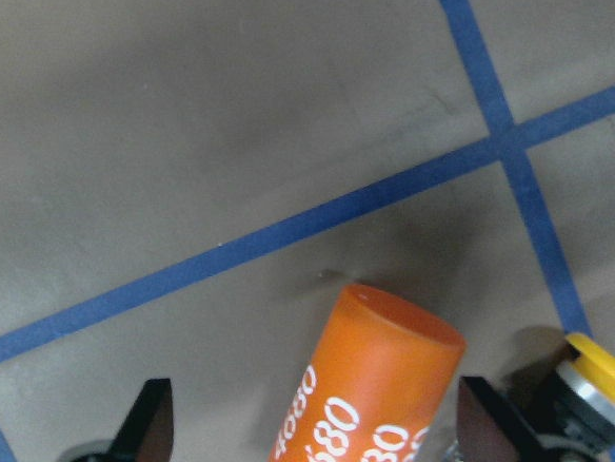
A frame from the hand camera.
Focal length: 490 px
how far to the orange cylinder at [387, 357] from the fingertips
0.026 metres in a straight line.
